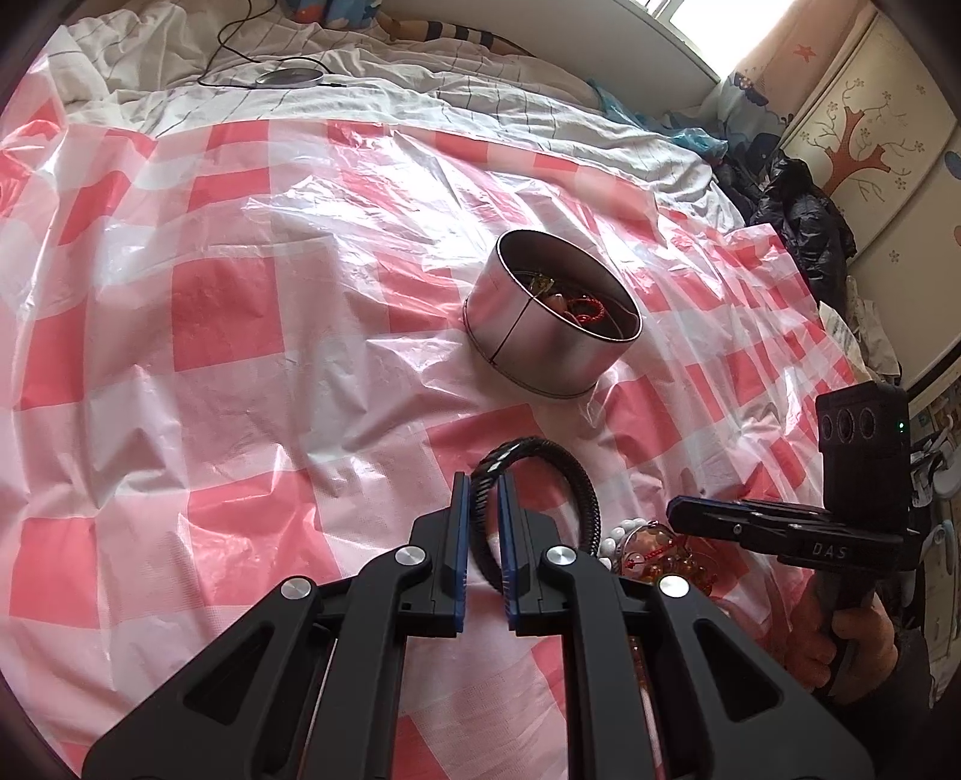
A gripper closing on the steel bowl near (545, 353) needs an opening of about 86 millimeters.
The steel bowl near (545, 353) appears at a camera distance of 184 millimeters.
